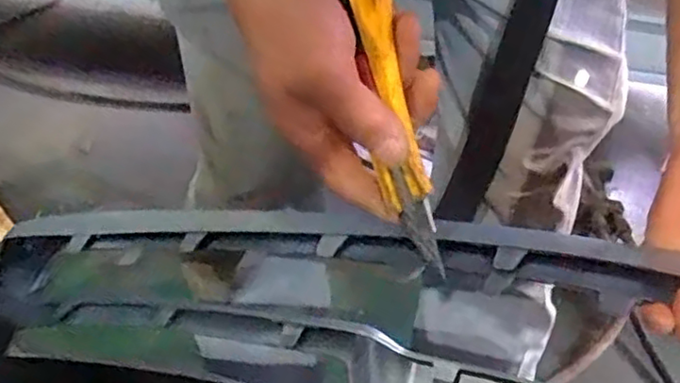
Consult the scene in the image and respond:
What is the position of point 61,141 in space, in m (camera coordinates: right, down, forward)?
(-0.643, -0.121, 1.554)

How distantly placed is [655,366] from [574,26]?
0.795 meters

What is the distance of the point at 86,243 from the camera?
52.1cm

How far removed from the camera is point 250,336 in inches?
19.43

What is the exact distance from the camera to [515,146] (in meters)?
0.478

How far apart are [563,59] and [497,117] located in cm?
6.6

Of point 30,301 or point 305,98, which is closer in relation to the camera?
point 305,98

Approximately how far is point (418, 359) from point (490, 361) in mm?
162

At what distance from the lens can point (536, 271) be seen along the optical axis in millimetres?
316

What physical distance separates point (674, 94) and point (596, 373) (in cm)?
91.1

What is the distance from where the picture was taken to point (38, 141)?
1562 mm

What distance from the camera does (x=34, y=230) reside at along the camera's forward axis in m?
0.547

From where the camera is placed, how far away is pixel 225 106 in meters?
0.498

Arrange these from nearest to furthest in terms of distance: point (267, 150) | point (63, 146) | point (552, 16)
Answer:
1. point (552, 16)
2. point (267, 150)
3. point (63, 146)

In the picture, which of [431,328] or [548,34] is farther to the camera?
[431,328]

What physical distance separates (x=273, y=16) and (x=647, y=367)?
99.8 centimetres

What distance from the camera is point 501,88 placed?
0.463 metres

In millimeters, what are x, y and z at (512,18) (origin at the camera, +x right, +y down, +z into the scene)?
(126, -126, 443)

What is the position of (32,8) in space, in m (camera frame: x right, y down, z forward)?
(-0.952, -0.578, 2.070)

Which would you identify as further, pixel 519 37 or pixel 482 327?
pixel 482 327

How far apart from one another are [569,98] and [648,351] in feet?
2.480

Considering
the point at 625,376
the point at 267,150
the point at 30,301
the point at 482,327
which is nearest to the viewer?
the point at 267,150

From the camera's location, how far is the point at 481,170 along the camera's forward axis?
0.485m
